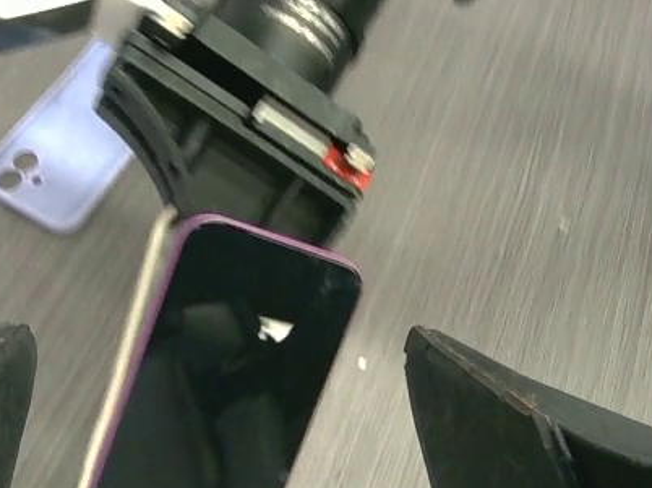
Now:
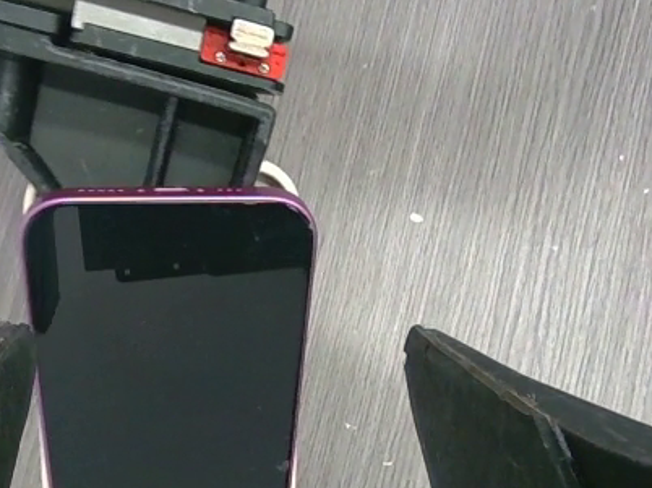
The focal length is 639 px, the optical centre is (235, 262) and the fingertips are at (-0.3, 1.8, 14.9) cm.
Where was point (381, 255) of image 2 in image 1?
[333, 386]
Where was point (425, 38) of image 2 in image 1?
[387, 235]
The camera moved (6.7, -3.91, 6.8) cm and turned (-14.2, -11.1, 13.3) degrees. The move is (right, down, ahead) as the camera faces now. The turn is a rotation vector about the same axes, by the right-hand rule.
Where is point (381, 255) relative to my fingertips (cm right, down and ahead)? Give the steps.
Same point in image 1: (333, 386)
Lens distortion: small
Corrected for the turn = (333, 386) rotated by (14.2, 11.1, -13.3) degrees = (471, 188)
Shift in x = 471 - 381 = 90 px
Pixels from centre = 471 - 235 = 236 px
Depth = (focal length × move right - pixels from centre × move ahead) / shift = (639 × 6.7 - 236 × 6.8) / 90 = (4281.3 - 1604.8) / 90 = 2676.5 / 90 = 29.7 cm
Right of the camera = (x - centre x) × depth / focal length = (381 - 235) × 29.7 / 639 = 6.8 cm
Down from the camera = (y - centre y) × depth / focal length = (255 - 262) × 29.7 / 639 = -0.3 cm
From the fingertips = (right, down, depth) - fingertips = (6.8, -0.3, 29.7) - (-0.3, 1.8, 14.9) = (7.1, -2.1, 14.8) cm
Between the fingers? no
